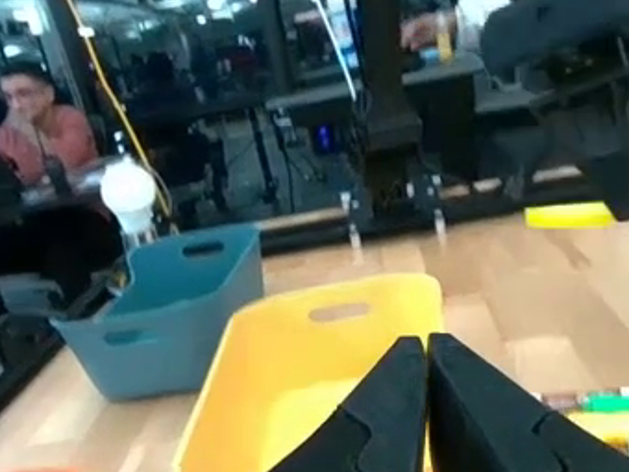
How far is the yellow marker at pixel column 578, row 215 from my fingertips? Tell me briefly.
My estimate: 242 millimeters.
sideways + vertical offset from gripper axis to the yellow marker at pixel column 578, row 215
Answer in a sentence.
It's 101 millimeters to the right and 34 millimeters down in the gripper's frame.
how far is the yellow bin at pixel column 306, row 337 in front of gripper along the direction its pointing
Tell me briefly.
It's 296 millimeters.
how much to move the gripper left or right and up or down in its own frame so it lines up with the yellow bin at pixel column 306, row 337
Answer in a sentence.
Move the gripper 59 millimeters to the left and 150 millimeters down.
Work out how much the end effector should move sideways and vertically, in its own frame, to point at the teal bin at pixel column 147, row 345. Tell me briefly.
Move 185 millimeters to the left and 166 millimeters down.
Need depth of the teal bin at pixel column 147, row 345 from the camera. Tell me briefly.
Estimated at 462 millimeters.
